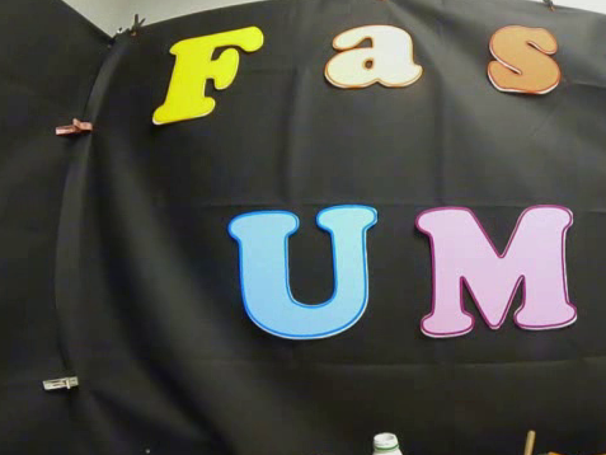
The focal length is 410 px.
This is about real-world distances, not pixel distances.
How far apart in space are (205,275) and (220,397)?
12.41 inches

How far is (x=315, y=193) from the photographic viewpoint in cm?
91.4

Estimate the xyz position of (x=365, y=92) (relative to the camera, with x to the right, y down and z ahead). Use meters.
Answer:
(0.131, -0.378, 0.946)

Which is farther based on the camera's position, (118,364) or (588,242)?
(118,364)

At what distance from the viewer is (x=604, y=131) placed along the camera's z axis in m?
0.774

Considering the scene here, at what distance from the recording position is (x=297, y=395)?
83.9 cm

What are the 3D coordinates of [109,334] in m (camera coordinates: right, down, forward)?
(-0.510, 0.275, 0.926)

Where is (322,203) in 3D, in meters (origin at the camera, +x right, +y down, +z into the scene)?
(0.041, -0.059, 0.907)

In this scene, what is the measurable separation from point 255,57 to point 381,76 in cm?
35.2

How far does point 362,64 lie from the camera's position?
96.3 centimetres

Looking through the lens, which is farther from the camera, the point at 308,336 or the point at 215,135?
the point at 215,135

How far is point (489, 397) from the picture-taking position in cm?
73.6

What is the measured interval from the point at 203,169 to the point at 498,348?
2.725ft

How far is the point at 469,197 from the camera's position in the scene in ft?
2.722

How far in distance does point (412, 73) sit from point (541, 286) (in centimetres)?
66.1

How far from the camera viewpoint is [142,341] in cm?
91.1

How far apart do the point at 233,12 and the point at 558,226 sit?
1.154 meters

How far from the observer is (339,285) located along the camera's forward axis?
0.861 m

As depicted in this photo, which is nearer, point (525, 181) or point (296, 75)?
point (525, 181)

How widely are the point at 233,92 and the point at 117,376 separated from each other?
0.847 meters

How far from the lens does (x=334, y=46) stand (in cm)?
99.1
